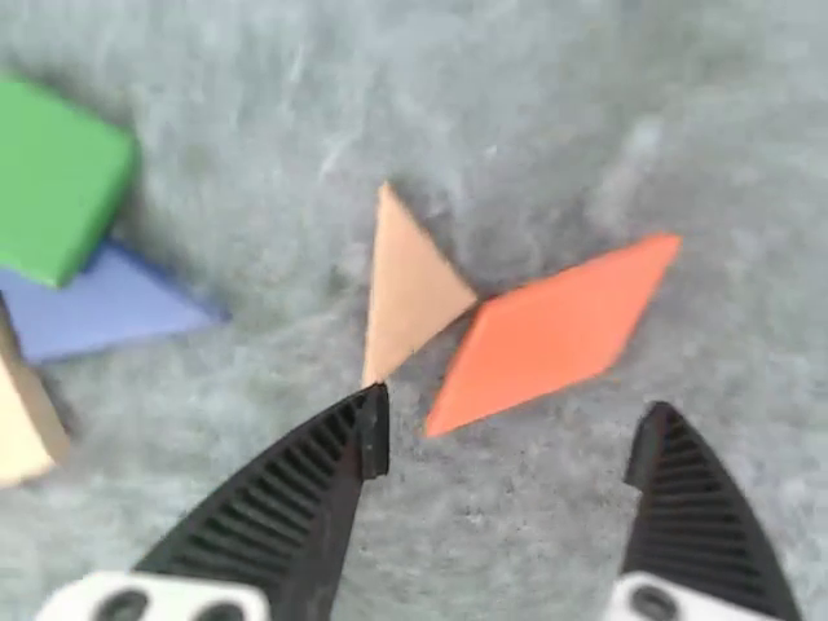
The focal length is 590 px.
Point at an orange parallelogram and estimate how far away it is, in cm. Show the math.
Pixel: (545, 337)
Opposite edges: (532, 284), (571, 383)
Apparent span = sqrt((571 - 532)^2 + (383 - 284)^2) = 106 px
Real span: about 2.8 cm
Depth = focal length * real span / apparent span = 590 * 2.8 / 106 = 15.6 cm
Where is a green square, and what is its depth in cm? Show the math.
Pixel: (67, 164)
Opposite edges: (68, 104), (68, 280)
Apparent span = 280 - 104 = 176 px
Real span: about 3.8 cm
Depth = focal length * real span / apparent span = 590 * 3.8 / 176 = 12.7 cm
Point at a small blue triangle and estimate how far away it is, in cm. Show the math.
Pixel: (122, 300)
Opposite edges: (101, 243), (122, 341)
Apparent span = sqrt((122 - 101)^2 + (341 - 243)^2) = 100 px
Real span: about 2.4 cm
Depth = focal length * real span / apparent span = 590 * 2.4 / 100 = 14.2 cm
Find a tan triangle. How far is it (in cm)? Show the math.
Pixel: (418, 291)
Opposite edges: (372, 283), (474, 292)
Apparent span = sqrt((474 - 372)^2 + (292 - 283)^2) = 102 px
Real span: about 2.5 cm
Depth = focal length * real span / apparent span = 590 * 2.5 / 102 = 14.5 cm
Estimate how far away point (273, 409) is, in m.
0.151
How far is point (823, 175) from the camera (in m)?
0.141
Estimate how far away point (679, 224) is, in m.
0.143
